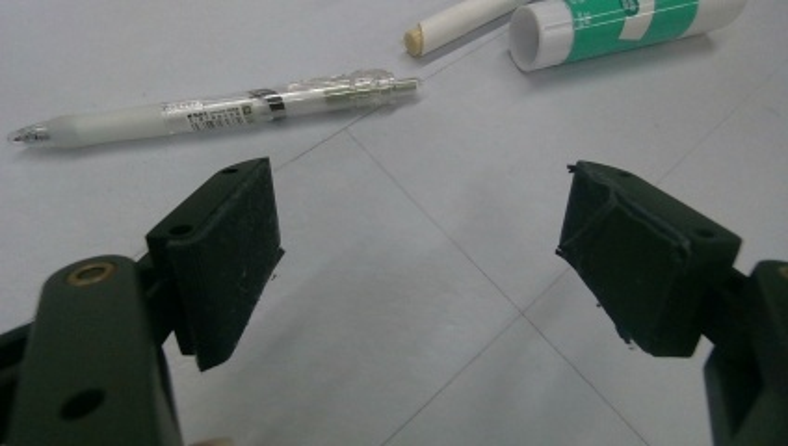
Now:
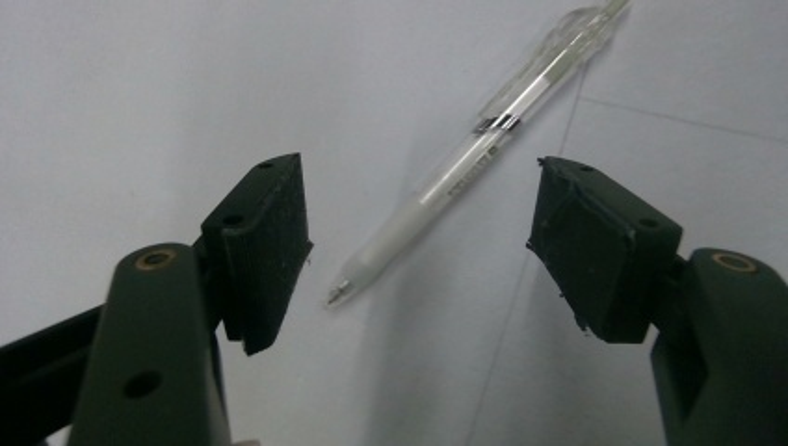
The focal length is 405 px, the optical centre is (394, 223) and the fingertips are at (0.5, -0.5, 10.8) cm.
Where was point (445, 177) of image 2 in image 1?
[197, 107]
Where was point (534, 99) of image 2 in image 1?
[305, 99]
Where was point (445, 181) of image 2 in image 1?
[195, 109]
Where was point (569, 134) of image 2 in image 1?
[317, 147]
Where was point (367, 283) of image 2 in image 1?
[69, 147]
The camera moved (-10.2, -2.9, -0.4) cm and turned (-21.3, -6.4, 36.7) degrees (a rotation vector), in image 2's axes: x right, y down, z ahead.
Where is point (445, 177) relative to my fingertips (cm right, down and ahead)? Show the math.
Same point in image 1: (197, 107)
Lens distortion: small
With the camera's turn undone = (197, 107) rotated by (21.3, 6.4, -36.7) degrees = (149, 90)
Parallax in x = 149 − 445 = -296 px
Pixels from centre = 149 − 394 = -245 px
Depth = (focal length × move right − pixels from centre × move ahead) / parallax = (405 × (-10.2) − (-245) × (-0.4)) / (-296) = (-4131 − 98) / (-296) = -4229 / (-296) = 14.3 cm
Right of the camera = (x − centre x) × depth / focal length = (445 − 394) × 14.3 / 405 = 1.8 cm
Down from the camera = (y − centre y) × depth / focal length = (177 − 223) × 14.3 / 405 = -1.6 cm
Offset = (right, down, depth) − fingertips = (1.8, -1.6, 14.3) − (0.5, -0.5, 10.8) = (1.3, -1.1, 3.5) cm
Would closing now pinch that exact spot? no
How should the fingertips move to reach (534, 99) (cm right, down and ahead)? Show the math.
Same point in image 1: (305, 99)
Lens distortion: small
With the camera's turn undone = (305, 99) rotated by (21.3, 6.4, -36.7) degrees = (223, 5)
Parallax in x = 223 − 534 = -311 px
Pixels from centre = 223 − 394 = -171 px
Depth = (focal length × move right − pixels from centre × move ahead) / parallax = (405 × (-10.2) − (-171) × (-0.4)) / (-311) = (-4131 − 68.4) / (-311) = -4199.4 / (-311) = 13.5 cm
Right of the camera = (x − centre x) × depth / focal length = (534 − 394) × 13.5 / 405 = 4.7 cm
Down from the camera = (y − centre y) × depth / focal length = (99 − 223) × 13.5 / 405 = -4.1 cm
Offset = (right, down, depth) − fingertips = (4.7, -4.1, 13.5) − (0.5, -0.5, 10.8) = (4.2, -3.6, 2.7) cm
Would closing now pinch that exact spot? no
